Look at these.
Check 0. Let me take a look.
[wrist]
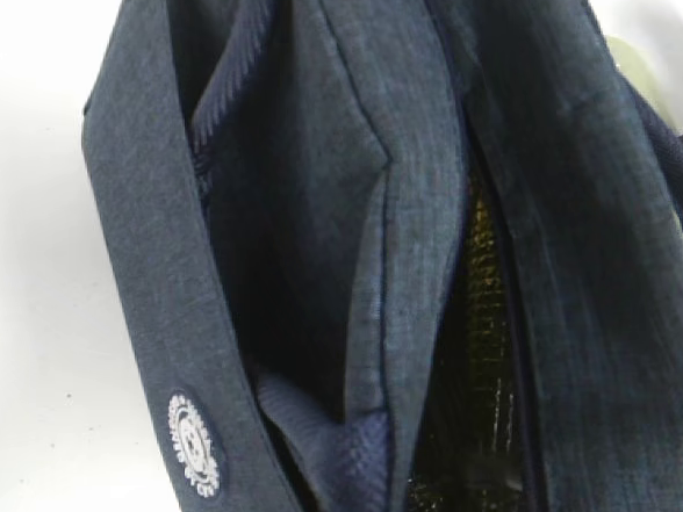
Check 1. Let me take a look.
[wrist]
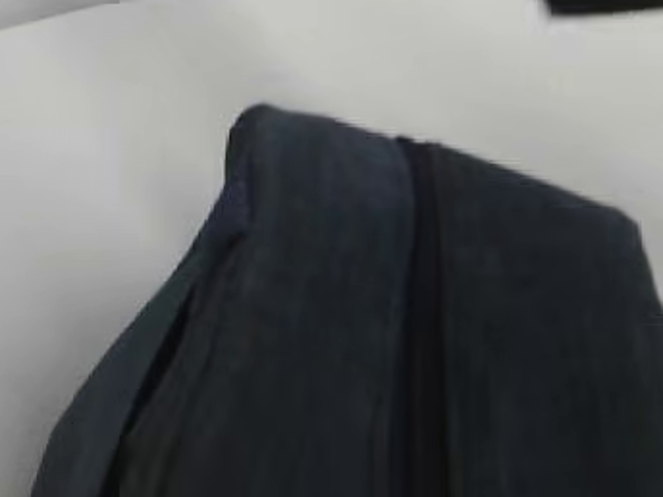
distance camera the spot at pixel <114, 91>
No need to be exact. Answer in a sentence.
It's about 17 inches away.
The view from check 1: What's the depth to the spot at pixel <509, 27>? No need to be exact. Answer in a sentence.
That's 20 inches.
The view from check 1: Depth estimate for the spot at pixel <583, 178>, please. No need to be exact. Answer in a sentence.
That's 18 inches.
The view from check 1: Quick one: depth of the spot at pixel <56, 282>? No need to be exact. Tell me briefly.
Maybe 15 inches.
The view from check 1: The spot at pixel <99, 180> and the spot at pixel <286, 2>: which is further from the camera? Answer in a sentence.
The spot at pixel <286, 2> is the farther one.
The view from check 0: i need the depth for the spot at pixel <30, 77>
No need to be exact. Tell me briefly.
Close to 10 inches.
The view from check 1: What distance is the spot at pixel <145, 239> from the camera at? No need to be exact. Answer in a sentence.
The depth is 16 inches.
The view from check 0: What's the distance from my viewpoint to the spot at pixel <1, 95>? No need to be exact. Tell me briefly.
Maybe 10 inches.
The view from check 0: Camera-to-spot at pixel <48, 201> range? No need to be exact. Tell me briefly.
Somewhere near 10 inches.
